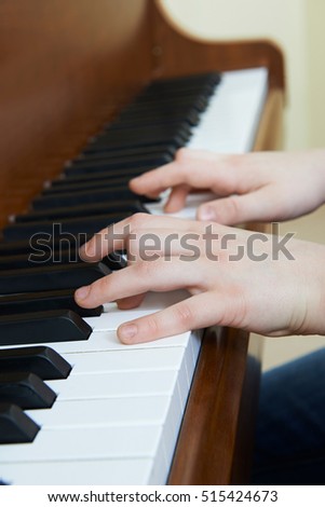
Operator: Could you estimate how far the black key located at column 81, row 208 is from the camera?
Robot: About 73 cm
Operator: What's the depth to the surface at column 106, row 352?
Robot: About 55 cm
Operator: Camera distance of the surface at column 133, row 348?
Robot: About 55 cm
Operator: Determine the distance from the black key located at column 81, row 208 to the surface at column 293, row 167.
Robot: About 15 cm
Operator: dist the surface at column 324, row 270 to the surface at column 106, row 352?
Robot: About 13 cm
